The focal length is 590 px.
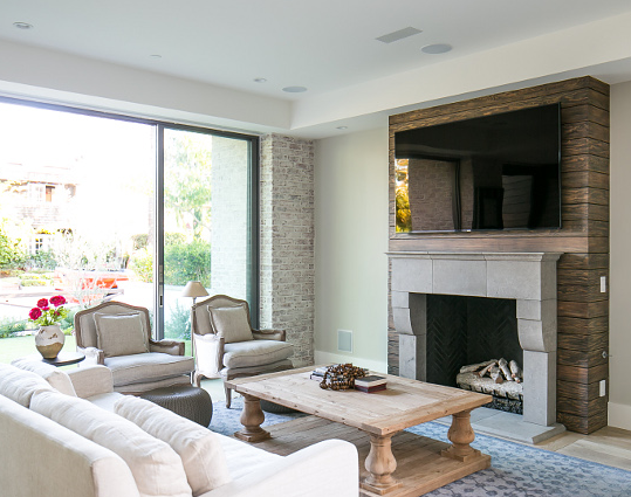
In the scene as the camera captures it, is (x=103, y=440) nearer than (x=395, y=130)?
Yes

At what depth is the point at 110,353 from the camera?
4789 millimetres

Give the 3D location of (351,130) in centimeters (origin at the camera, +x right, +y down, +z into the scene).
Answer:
(40, -130, 657)

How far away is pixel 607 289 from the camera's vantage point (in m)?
4.63

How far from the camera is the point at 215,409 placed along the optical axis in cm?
507

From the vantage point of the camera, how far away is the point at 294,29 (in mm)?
4352

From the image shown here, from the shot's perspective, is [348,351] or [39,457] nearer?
[39,457]

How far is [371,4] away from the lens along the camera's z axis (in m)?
3.90

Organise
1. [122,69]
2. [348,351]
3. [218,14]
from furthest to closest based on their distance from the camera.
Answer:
1. [348,351]
2. [122,69]
3. [218,14]

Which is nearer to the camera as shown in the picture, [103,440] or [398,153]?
[103,440]

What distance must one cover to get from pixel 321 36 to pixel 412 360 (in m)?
2.88

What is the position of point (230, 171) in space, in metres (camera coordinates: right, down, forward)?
(-0.95, -0.86, 6.63)

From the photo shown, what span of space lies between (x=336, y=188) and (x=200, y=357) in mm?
2566

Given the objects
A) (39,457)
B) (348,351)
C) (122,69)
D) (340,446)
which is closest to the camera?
(39,457)

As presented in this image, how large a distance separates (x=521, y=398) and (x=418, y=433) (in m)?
1.00

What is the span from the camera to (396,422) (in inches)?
125

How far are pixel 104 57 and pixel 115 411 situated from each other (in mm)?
3625

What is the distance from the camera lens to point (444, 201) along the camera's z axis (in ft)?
17.3

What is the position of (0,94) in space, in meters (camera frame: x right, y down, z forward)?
(-2.64, -1.30, 5.02)

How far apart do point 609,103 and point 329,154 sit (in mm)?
3131

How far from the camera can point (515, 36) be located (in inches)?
179

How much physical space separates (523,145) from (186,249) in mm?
3458

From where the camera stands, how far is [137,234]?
232 inches
